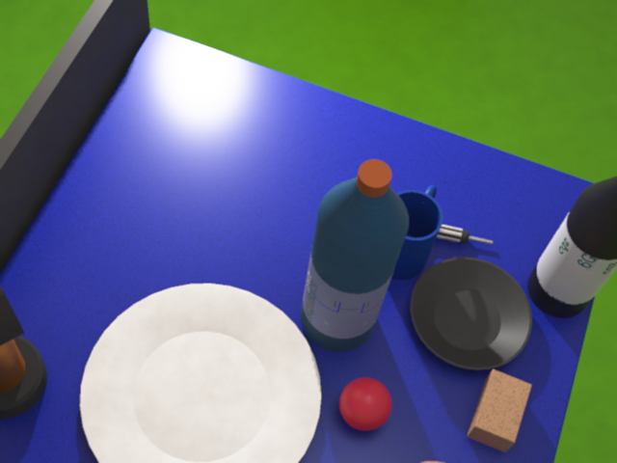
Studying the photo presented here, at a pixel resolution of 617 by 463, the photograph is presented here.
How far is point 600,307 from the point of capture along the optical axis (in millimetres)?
2128

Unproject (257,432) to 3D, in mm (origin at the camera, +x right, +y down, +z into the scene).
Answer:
(-55, 219, 1027)

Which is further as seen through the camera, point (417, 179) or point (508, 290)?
point (417, 179)

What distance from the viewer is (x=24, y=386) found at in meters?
1.000

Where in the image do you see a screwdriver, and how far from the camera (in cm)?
(458,235), 115.6 cm

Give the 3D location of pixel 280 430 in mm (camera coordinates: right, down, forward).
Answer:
(-31, 216, 1024)

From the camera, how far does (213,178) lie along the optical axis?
3.894ft

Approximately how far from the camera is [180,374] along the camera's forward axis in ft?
3.454

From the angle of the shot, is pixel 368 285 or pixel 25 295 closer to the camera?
pixel 368 285

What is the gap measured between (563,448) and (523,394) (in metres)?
1.004

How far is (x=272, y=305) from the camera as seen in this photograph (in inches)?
42.94

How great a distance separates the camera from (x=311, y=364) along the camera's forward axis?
1.059m

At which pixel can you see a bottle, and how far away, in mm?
[353,258], 887 mm

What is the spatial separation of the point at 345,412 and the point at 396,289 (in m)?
0.184

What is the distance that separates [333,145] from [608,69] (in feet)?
4.895

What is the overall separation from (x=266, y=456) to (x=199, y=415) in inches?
3.46

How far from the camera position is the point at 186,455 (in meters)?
1.009

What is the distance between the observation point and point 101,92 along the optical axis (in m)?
1.233

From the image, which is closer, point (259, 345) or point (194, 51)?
point (259, 345)
